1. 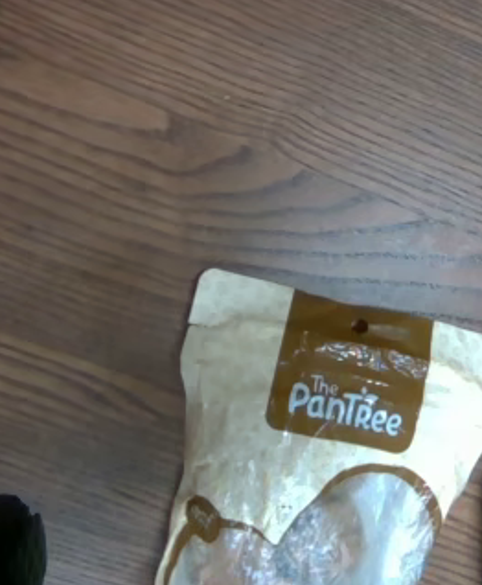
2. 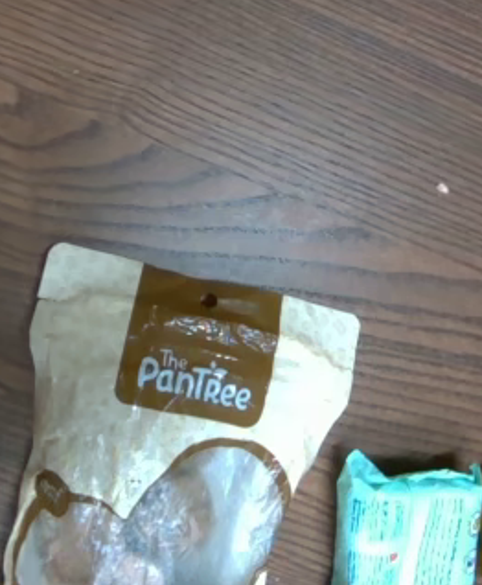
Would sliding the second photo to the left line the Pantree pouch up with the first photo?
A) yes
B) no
B
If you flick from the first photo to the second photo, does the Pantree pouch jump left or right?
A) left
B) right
A
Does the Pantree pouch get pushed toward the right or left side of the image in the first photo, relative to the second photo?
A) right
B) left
A
